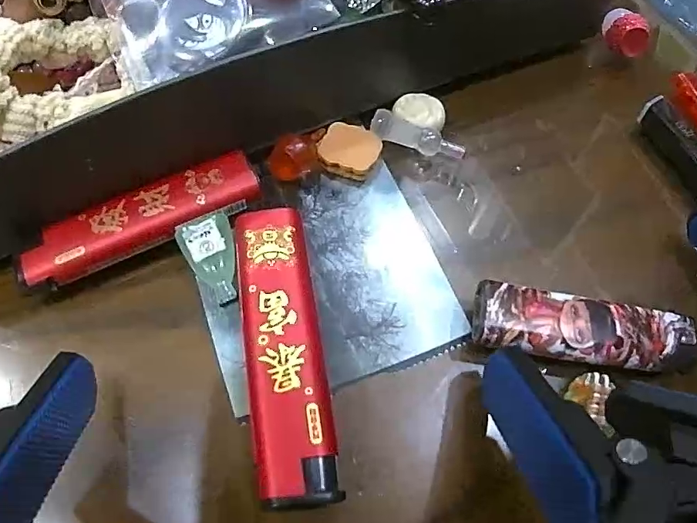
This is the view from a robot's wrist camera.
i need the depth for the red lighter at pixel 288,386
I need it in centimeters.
Depth: 10.5 cm.
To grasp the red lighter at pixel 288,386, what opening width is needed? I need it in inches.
Probably around 0.7 in.
